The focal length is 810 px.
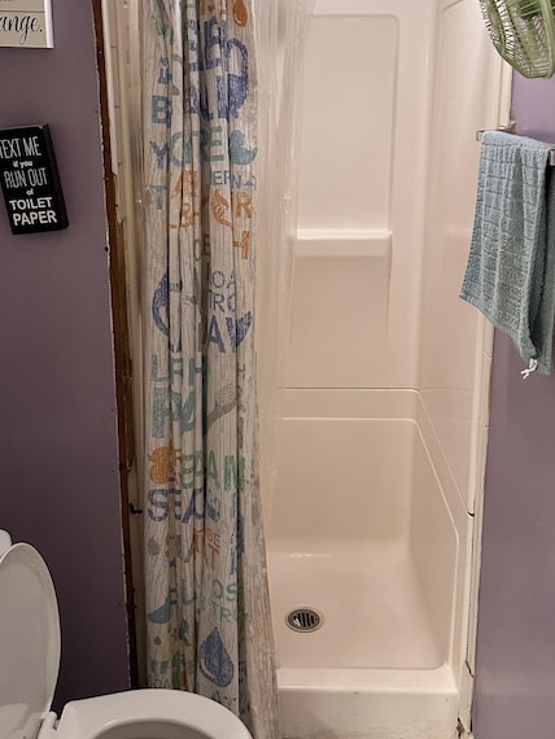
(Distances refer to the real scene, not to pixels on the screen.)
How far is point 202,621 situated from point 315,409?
0.95 metres

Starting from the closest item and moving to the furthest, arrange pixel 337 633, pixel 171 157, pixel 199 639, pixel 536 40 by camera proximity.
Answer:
pixel 536 40 < pixel 171 157 < pixel 199 639 < pixel 337 633

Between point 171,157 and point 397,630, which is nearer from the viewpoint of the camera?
point 171,157

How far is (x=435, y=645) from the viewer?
2284mm

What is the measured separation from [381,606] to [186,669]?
74 cm

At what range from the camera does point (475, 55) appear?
1.83 metres

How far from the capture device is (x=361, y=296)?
2.60 meters

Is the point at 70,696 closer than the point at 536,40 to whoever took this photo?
No

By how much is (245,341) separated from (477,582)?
30.6 inches

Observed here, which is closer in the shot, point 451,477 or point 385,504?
point 451,477

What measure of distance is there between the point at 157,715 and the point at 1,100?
126 centimetres

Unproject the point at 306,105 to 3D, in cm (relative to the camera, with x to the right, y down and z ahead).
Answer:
(9, -81, 243)

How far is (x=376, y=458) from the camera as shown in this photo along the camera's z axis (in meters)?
2.73

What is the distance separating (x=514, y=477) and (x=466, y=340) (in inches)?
17.7

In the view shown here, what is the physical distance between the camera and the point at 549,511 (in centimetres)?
136

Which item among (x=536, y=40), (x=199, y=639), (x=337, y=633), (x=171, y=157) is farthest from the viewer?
(x=337, y=633)

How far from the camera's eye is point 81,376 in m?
1.74

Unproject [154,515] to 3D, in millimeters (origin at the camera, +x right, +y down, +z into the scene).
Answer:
(-275, 324, 1835)

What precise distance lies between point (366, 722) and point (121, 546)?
772mm

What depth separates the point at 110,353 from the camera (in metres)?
1.72

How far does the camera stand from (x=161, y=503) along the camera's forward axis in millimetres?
1829

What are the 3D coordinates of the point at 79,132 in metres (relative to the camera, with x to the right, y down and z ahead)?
(-0.40, -0.47, 1.57)

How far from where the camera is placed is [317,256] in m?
2.55
